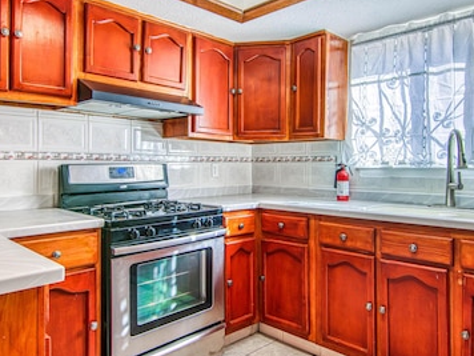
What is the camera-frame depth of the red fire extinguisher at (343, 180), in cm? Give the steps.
Opposite edges: (342, 163), (342, 201)
Real span across the line of sight ≈ 27.5 cm
Apparent span = 201 - 163 = 38 px
Focal length ≈ 380 px
Distance = focal length · real span / apparent span = 380 · 27.5 / 38 = 275.0 cm
